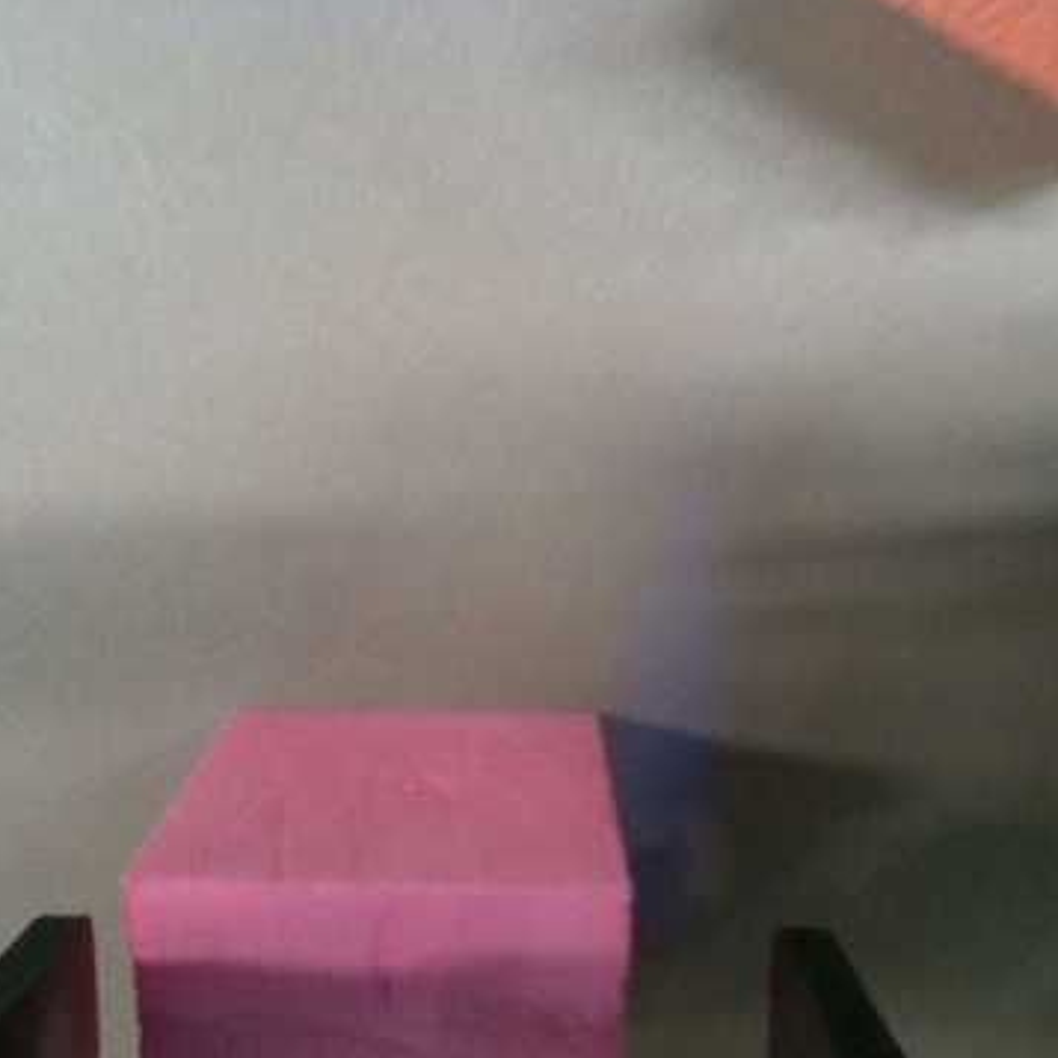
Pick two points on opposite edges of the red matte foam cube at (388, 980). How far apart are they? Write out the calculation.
Real size ≈ 5.5 cm
Opposite edges: (134, 980), (626, 980)
Size in the image = 626 − 134 = 492 px
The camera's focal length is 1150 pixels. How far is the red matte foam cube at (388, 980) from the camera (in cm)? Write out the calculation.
Depth = focal length × real size / size in the image = 1150 × 5.5 / 492 = 12.9 cm
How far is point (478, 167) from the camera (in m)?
0.17
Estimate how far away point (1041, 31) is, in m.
0.15
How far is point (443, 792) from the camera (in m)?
0.15
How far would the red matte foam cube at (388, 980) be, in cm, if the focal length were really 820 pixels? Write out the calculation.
Depth = focal length × real size / size in the image = 820 × 5.5 / 492 = 9.2 cm
